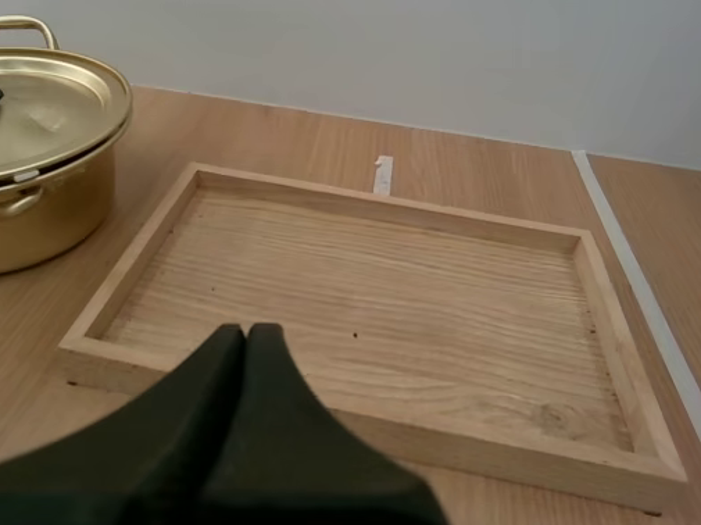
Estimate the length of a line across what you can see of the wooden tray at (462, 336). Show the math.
Actual size ≈ 26.1 cm
Edges: (116, 266), (646, 376)
Size in the image = √((646 − 116)² + (376 − 266)²) = 541 px
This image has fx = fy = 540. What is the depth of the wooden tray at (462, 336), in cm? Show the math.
Distance from the camera = focal length × actual size / size in the image = 540 × 26.1 / 541 = 26.1 cm
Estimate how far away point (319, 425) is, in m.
0.07
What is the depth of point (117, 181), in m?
0.38
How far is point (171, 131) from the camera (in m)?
0.44
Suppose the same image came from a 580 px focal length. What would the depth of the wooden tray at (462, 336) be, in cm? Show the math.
Distance from the camera = focal length × actual size / size in the image = 580 × 26.1 / 541 = 28.0 cm
